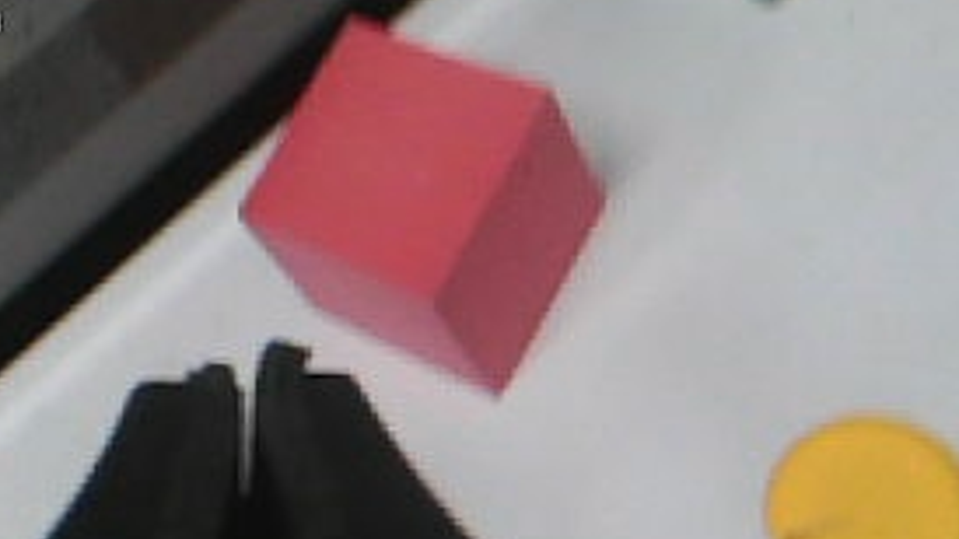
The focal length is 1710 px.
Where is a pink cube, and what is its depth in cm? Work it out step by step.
Pixel: (428, 197)
Endpoints: (291, 122), (570, 269)
Apparent size = √((570 − 291)² + (269 − 122)²) = 315 px
Physical size ≈ 8.1 cm
Depth = focal length × physical size / apparent size = 1710 × 8.1 / 315 = 44.0 cm
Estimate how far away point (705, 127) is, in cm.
45.4
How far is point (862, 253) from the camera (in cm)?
42.0
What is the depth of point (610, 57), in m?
0.476
